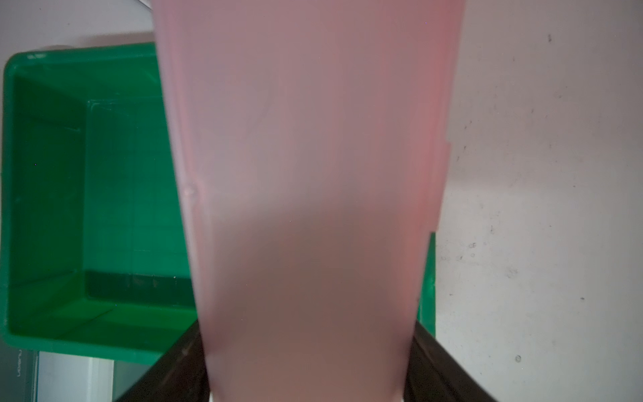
Q1. Need depth of the surface at (x=500, y=113) from the camera. Report lengths in m. No need to be exact.
A1. 0.21 m

Q2. Depth reading at the surface at (x=505, y=198), in m? No need to be exact.
A2. 0.21 m

Q3. Quick sanity check: the surface at (x=133, y=152) more than 0.34 m out from the camera? (Y/N)
A3. N

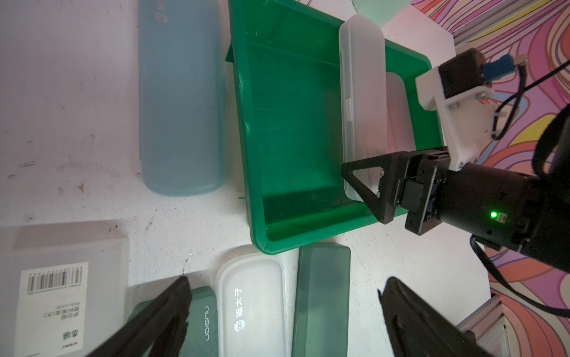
Q4. Need depth of the blue-grey translucent case at (x=182, y=108) from the camera. Report lengths in m. No need to be exact.
A4. 0.19 m

Q5. Depth reading at the storage box at (x=256, y=154), in m? No need to be exact.
A5. 0.18 m

Q6. Quick sanity check: the surface at (x=226, y=342) more than 0.1 m out from the camera? (Y/N)
A6. Y

